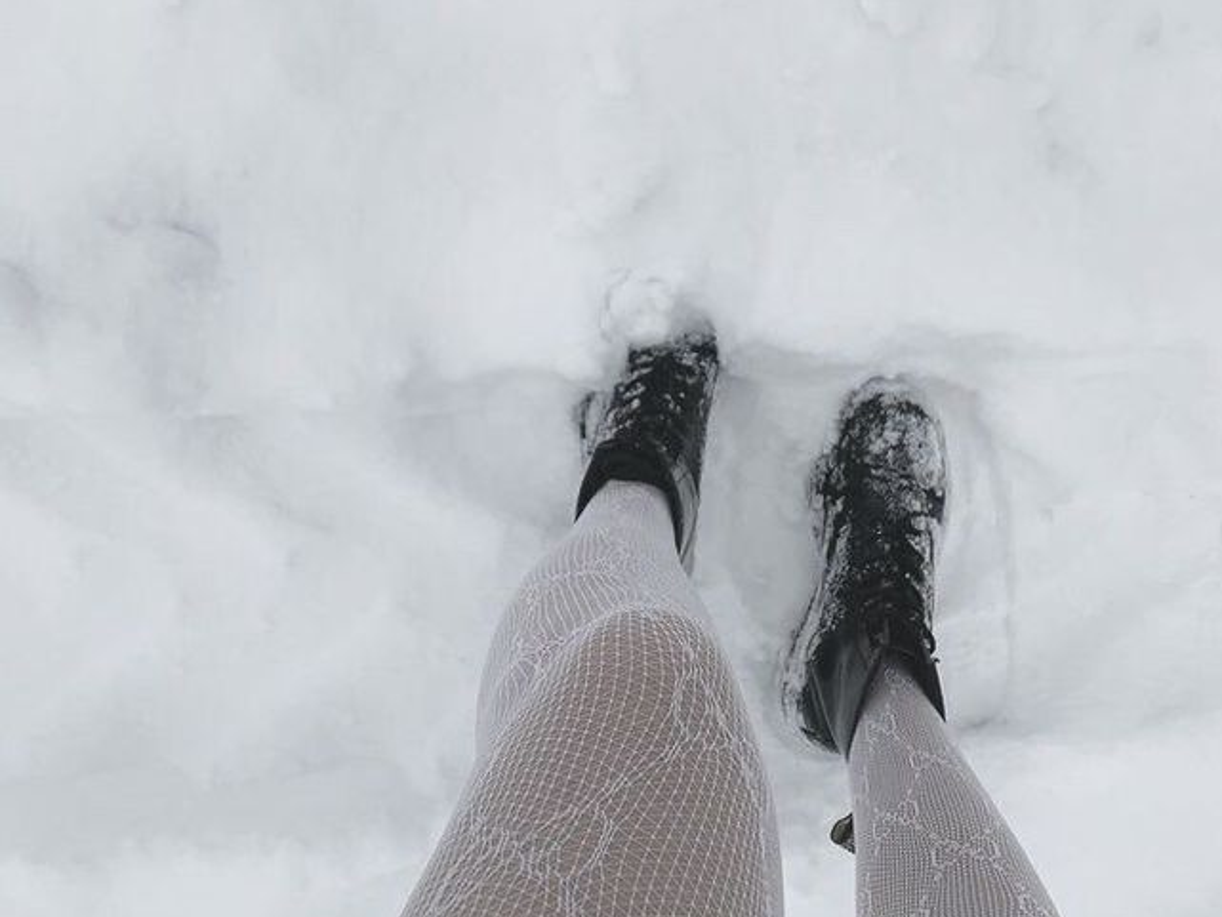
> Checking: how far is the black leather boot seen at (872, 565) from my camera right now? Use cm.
102.5 cm or so.
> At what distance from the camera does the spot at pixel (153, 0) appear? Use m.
About 0.996 m.
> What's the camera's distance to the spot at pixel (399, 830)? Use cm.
105.8 cm.
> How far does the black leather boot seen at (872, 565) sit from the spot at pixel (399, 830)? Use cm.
33.9 cm or so.
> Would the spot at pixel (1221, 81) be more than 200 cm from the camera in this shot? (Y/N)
N
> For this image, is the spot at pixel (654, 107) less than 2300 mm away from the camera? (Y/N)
Y
